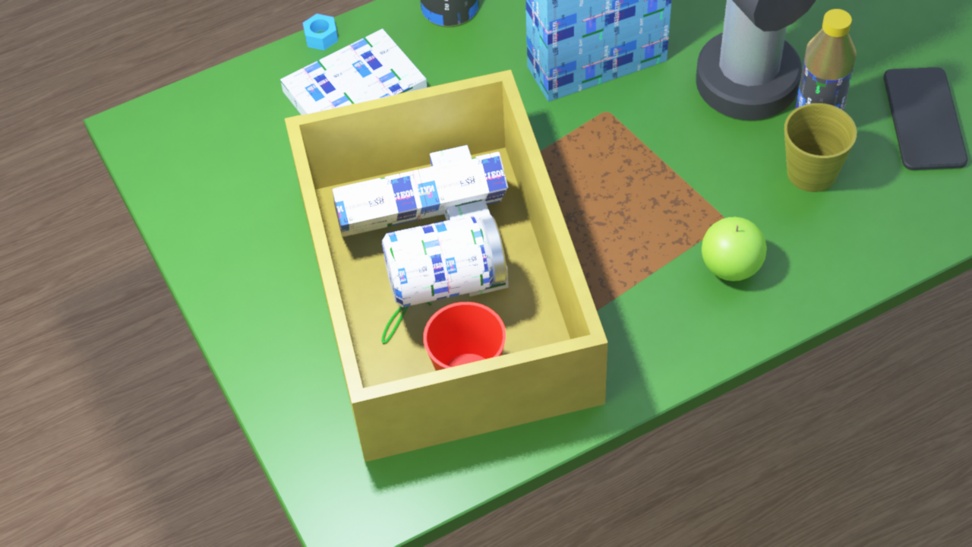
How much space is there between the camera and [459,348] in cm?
170.2

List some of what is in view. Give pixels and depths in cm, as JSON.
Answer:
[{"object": "box", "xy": [418, 194], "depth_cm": 174.0}]

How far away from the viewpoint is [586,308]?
5.256ft

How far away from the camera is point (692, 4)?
2.01 m

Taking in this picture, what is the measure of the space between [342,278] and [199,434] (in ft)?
3.07

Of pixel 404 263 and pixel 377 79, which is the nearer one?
pixel 404 263

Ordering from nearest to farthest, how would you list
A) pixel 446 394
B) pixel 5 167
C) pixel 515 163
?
pixel 446 394 → pixel 515 163 → pixel 5 167

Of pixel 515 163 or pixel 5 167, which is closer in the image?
pixel 515 163

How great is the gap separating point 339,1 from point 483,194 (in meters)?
1.54

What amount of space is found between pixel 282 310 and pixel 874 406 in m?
1.22

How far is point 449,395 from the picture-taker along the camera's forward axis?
1583mm

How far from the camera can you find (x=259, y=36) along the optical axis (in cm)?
314.1

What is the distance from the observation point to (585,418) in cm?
166.7

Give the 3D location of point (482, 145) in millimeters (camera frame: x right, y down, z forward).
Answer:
(-4, -150, 1866)

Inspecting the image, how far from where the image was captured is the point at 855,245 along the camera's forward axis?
1.78 metres

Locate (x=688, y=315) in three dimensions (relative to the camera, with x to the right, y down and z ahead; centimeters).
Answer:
(22.1, 4.6, 173.6)

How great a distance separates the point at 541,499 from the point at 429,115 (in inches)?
36.20

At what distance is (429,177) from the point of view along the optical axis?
1.74m
